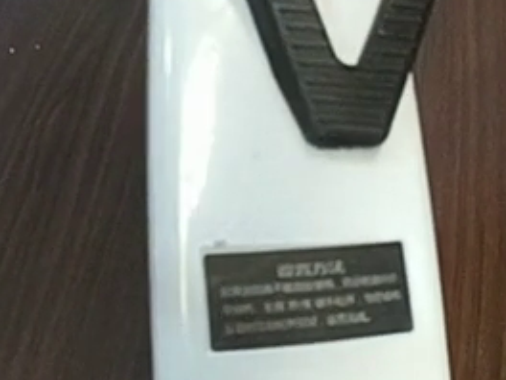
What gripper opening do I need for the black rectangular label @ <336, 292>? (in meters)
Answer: 0.016 meters
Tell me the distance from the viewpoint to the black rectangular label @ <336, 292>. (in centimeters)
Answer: 11.0 centimeters
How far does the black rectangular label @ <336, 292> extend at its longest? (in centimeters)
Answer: 3.6 centimeters
